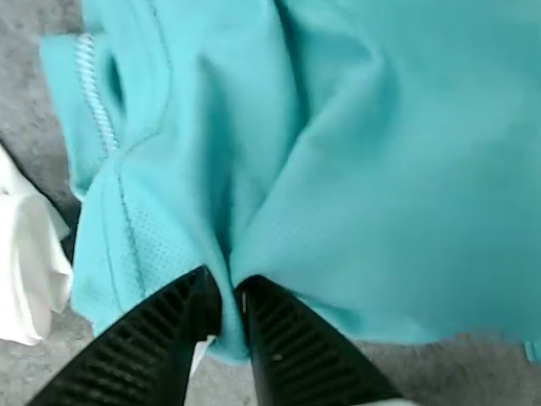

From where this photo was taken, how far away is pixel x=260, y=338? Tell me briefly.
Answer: The depth is 4.0 inches.
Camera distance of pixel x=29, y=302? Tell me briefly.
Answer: Estimated at 6.7 inches.
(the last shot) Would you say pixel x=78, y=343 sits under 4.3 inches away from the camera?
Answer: no
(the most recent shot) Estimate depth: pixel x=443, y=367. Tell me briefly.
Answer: Pixel x=443, y=367 sits about 8.5 inches away.
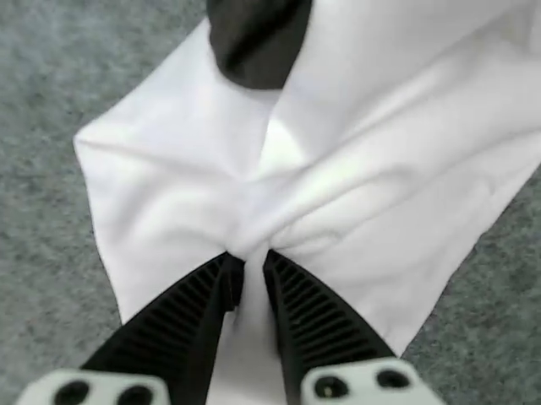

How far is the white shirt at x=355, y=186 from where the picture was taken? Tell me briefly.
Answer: It's roughly 3.9 inches from the lens.
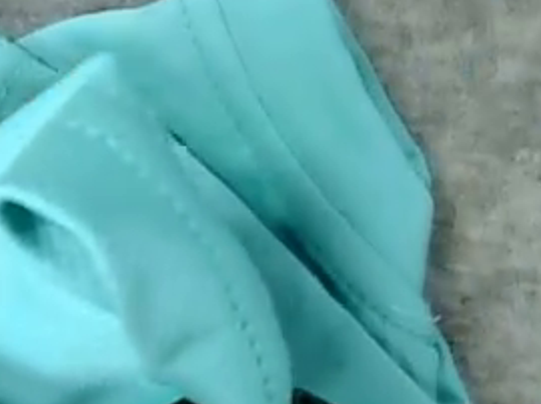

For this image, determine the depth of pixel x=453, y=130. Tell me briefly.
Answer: Looks like 7.7 inches.
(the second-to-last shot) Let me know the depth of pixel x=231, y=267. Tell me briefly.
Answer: Depth: 4.2 inches.
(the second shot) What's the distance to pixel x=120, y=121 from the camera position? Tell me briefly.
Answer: About 3.6 inches.
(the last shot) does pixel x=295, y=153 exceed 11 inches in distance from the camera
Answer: no
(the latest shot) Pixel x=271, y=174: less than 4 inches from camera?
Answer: no
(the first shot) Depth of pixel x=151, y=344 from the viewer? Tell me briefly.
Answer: Pixel x=151, y=344 sits about 3.7 inches away.
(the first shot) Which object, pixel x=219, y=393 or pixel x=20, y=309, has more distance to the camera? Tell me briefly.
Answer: That would be pixel x=219, y=393.
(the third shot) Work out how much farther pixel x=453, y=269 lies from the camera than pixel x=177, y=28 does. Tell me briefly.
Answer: 1.1 inches behind.
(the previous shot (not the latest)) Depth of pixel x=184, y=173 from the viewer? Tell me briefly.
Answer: It's 3.8 inches away.
